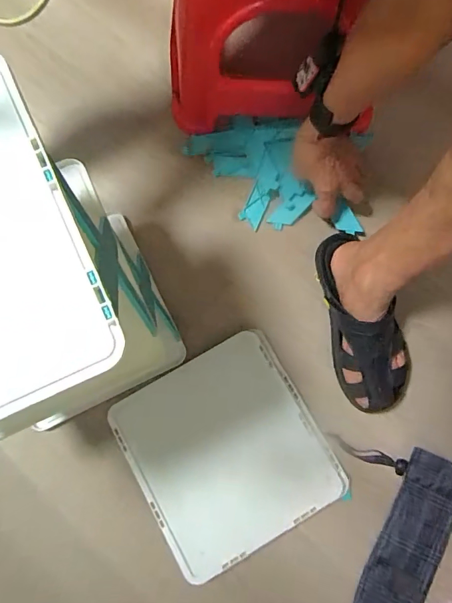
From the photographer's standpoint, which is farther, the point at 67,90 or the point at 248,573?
the point at 67,90

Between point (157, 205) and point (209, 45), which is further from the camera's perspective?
point (157, 205)

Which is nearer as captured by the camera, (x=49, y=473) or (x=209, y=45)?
(x=209, y=45)

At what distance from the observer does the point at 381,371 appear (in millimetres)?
536

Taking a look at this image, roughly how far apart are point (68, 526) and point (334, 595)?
391 mm

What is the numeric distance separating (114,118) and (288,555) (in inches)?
27.45

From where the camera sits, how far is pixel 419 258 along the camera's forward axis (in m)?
0.41

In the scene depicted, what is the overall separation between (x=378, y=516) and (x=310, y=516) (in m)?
0.09

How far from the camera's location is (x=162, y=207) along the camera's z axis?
2.059 ft

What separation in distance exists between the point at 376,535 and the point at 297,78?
581 millimetres

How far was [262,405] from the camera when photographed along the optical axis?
0.56 metres

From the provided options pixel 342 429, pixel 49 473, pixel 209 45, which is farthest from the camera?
pixel 49 473

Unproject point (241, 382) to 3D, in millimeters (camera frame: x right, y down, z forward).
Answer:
(22, 115, 568)

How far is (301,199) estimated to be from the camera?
60.4 cm

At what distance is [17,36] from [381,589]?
0.98 m

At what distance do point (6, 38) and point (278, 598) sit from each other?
92.6 cm

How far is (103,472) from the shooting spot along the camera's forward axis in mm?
649

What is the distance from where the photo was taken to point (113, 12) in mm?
684

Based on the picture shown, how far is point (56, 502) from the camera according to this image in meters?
0.61

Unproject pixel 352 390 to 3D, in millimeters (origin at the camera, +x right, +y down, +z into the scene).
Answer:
(172, 120, 539)

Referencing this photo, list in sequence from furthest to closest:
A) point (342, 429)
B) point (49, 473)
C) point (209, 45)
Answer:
point (49, 473) > point (342, 429) > point (209, 45)

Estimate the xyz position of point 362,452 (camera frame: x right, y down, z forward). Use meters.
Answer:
(0.192, 0.211, 0.559)

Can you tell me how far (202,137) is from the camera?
0.62 m
